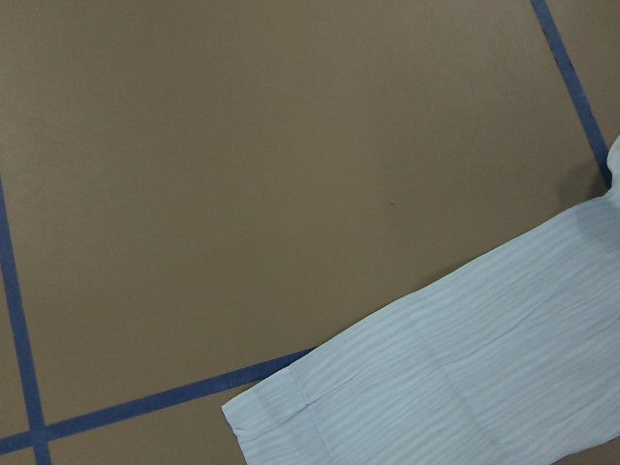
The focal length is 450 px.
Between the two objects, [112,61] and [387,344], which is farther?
[112,61]

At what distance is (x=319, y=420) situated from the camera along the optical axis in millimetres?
277

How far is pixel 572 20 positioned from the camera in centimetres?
31.3

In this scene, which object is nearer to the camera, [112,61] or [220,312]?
[220,312]

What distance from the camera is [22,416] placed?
28.5cm

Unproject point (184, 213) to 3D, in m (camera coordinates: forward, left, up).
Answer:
(0.302, 0.084, 0.014)

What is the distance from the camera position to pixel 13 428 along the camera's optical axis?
11.19 inches

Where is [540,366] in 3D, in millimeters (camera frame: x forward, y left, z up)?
(277, -141, -81)

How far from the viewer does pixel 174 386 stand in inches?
11.21

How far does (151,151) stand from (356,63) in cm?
15.5

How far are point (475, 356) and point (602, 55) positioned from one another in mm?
224

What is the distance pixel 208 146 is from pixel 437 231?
16.4 centimetres

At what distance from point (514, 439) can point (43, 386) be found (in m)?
0.30

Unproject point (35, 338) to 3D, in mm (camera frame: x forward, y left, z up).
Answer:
(293, 179, -67)

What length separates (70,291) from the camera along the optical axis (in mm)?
297

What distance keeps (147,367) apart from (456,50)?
11.68 inches

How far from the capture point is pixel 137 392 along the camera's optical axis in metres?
0.28

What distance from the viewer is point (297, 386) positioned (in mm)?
281

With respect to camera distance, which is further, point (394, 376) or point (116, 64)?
point (116, 64)

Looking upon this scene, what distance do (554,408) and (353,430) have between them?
0.403 feet

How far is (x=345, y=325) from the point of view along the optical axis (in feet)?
0.94
